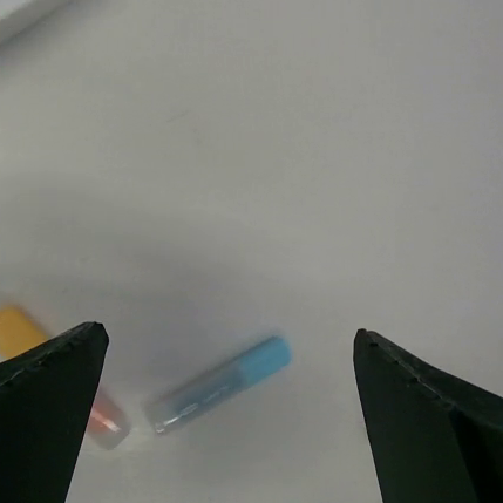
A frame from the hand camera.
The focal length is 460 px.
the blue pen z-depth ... 0.329 meters.
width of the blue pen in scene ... 0.023 meters.
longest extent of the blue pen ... 0.115 meters.
